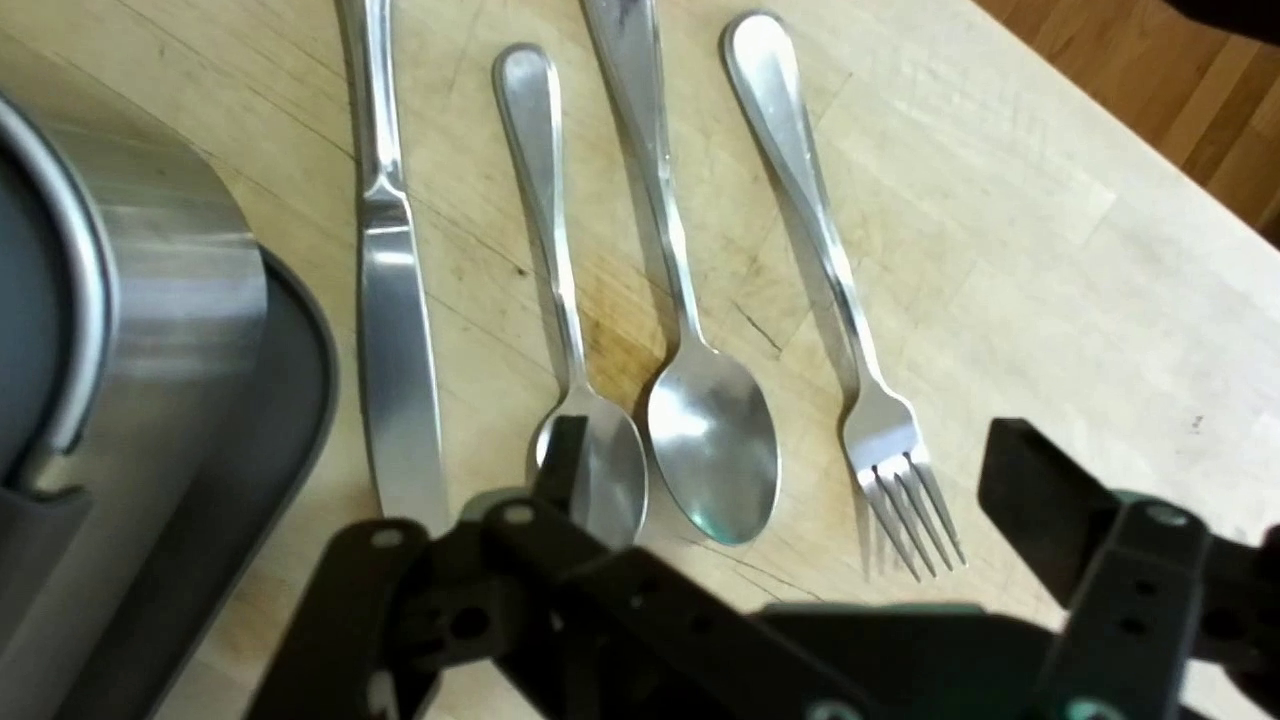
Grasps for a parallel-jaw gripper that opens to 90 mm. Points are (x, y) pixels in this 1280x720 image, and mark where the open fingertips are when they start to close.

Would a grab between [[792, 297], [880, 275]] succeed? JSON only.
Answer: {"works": true}

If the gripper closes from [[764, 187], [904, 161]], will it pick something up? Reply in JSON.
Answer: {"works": false, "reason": "slips"}

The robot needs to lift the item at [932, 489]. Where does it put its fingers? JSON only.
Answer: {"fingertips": [[791, 360], [928, 333]]}

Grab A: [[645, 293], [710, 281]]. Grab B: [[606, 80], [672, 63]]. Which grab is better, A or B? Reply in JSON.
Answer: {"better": "A", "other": "slips"}

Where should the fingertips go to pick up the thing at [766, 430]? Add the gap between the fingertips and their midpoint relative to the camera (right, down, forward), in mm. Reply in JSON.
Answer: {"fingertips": [[641, 319], [725, 298]], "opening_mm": 29, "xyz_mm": [13, -18, 244]}

